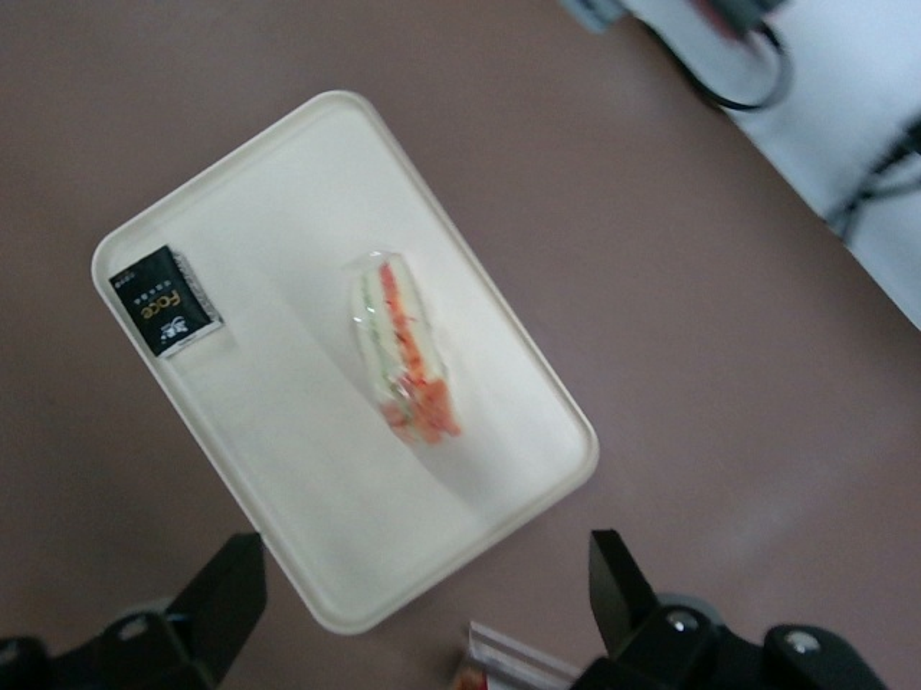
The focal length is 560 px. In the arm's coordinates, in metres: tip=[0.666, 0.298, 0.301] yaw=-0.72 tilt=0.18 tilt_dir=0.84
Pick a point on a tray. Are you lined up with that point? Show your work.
Tray: pixel (288, 475)
Where the gripper would land: (457, 431)
Error right in the image: about -0.137 m
Error up in the image: about -0.033 m
Image right, in the arm's axes = (cos(yaw), sin(yaw)) = (cos(-0.72), sin(-0.72)) = (0.752, -0.659)
Image up, in the arm's axes = (-sin(yaw), cos(yaw)) = (0.659, 0.752)
Move = error right * image right + error up * image up = -0.137 * (0.752, -0.659) + (-0.033) * (0.659, 0.752) = (-0.125, 0.065) m
Goal = tip + move = (0.666, 0.298) + (-0.125, 0.065) = (0.541, 0.363) m
Length of the move = sqrt((-0.125)^2 + 0.065^2) = 0.141 m
Lined up (within 0.02 m)? 0.141 >= 0.02, so no
